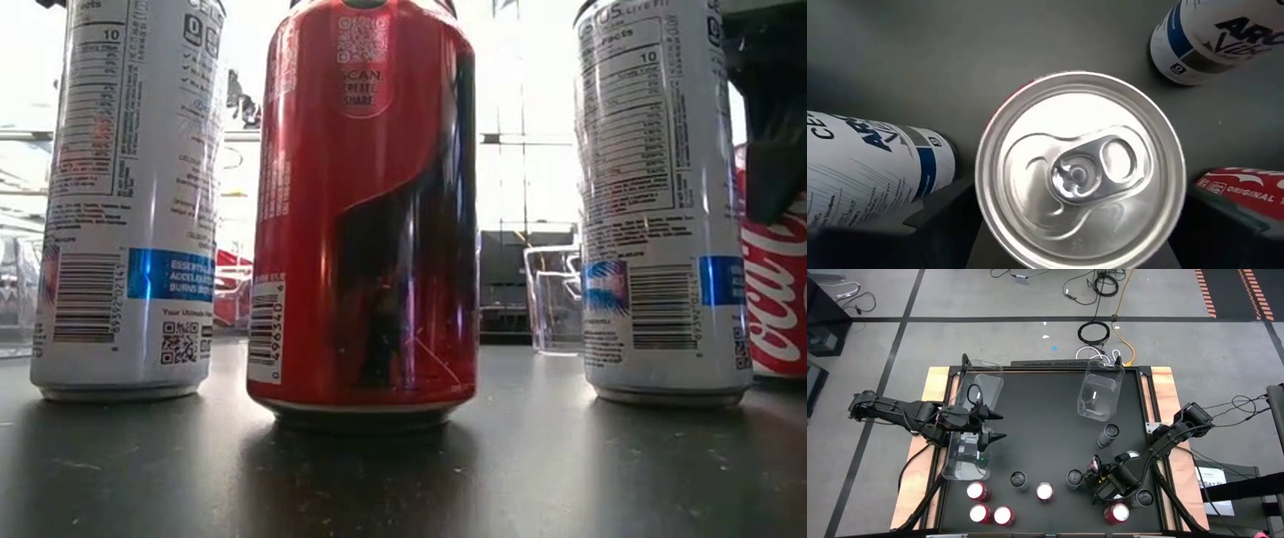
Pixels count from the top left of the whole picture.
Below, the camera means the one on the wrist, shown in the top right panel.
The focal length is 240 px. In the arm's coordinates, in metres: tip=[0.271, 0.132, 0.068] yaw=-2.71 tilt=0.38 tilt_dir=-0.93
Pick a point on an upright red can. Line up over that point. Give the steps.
Upright red can: at (1079, 172)
Where the gripper would land: (1070, 176)
Error right in the picture ≈ 0.002 m
Error up in the picture ≈ 0.008 m
Picture right, in the arm's axes = (cos(yaw), sin(yaw)) = (cos(-2.71), sin(-2.71)) = (-0.908, -0.418)
Picture up, in the arm's axes = (-sin(yaw), cos(yaw)) = (0.418, -0.908)
Move = error right × picture right + error up × picture up = 0.002 × (-0.908, -0.418) + 0.008 × (0.418, -0.908) = (0.002, -0.008) m
New position = tip + move = (0.271, 0.132) + (0.002, -0.008) = (0.273, 0.124) m
Length of the move = √(0.002² + (-0.008)²) = 0.008 m
Lined up to begin with (within 0.02 m)? 0.008 < 0.02, so yes
